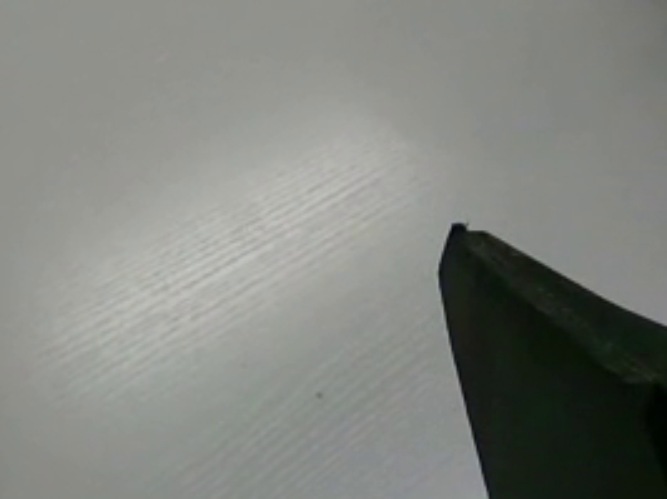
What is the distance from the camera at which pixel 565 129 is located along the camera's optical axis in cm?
56.7

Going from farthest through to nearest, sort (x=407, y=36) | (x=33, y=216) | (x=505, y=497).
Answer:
(x=407, y=36) > (x=33, y=216) > (x=505, y=497)

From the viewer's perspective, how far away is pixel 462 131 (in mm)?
541

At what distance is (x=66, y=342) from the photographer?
17.39 inches

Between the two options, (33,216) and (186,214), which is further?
(186,214)

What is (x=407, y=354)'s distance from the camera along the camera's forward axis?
505 millimetres

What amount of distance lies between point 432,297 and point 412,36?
14.3 cm

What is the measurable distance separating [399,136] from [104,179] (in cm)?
16.0

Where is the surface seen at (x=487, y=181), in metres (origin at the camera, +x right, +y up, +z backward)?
(0.081, 0.037, -0.541)

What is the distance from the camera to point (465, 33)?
0.554m

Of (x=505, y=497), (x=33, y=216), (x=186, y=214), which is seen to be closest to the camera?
(x=505, y=497)

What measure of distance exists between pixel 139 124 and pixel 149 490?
17.1 cm

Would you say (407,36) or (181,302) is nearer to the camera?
(181,302)

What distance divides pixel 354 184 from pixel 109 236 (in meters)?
0.131

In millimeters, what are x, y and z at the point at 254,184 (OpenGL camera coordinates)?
(-40, 33, -490)

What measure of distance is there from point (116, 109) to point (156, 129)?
22 mm

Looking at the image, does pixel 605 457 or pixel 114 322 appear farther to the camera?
pixel 114 322

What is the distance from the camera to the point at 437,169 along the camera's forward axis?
0.532 m

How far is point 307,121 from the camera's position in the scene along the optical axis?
50.8 cm

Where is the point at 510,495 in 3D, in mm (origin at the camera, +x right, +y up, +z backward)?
(21, -30, -128)

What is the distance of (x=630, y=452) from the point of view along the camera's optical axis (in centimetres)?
9.4

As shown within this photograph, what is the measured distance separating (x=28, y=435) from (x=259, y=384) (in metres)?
0.109

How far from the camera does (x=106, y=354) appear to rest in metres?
0.448
